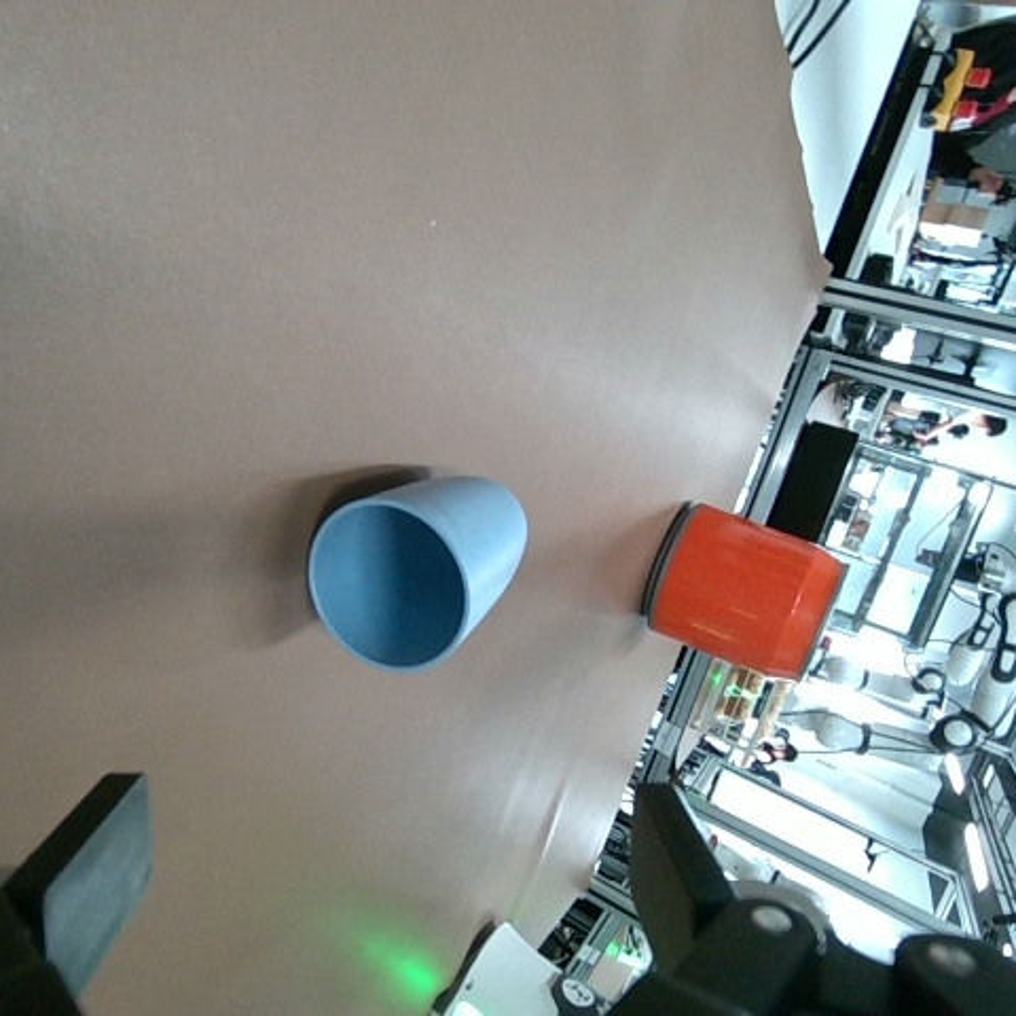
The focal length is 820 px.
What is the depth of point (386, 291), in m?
0.350
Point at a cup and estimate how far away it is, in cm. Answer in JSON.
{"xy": [415, 561], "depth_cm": 40.9}
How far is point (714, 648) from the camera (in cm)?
101.2
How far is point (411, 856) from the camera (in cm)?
63.1
